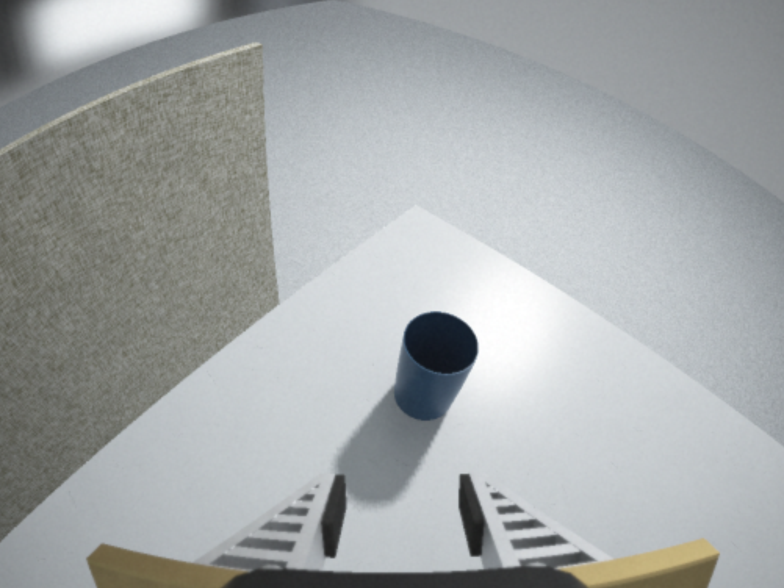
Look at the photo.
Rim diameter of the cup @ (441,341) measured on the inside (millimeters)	59 millimetres
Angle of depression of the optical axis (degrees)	48 degrees
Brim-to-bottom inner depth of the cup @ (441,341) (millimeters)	80 millimetres
